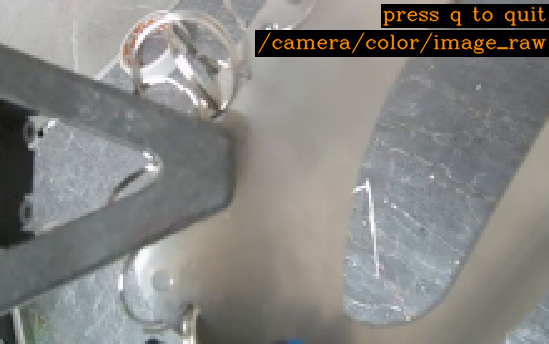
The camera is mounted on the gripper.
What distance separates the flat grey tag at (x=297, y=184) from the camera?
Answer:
It's about 0.095 metres away.
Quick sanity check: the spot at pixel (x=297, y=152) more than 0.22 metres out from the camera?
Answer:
no
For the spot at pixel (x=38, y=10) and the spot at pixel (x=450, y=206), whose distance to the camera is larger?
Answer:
the spot at pixel (x=38, y=10)
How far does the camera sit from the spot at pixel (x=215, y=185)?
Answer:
The depth is 0.085 metres.
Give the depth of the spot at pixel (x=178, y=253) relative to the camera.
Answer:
0.092 metres.
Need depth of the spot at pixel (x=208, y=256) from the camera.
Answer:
Maybe 0.093 metres.
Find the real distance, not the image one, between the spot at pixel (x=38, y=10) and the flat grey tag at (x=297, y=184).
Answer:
It's about 0.562 metres.
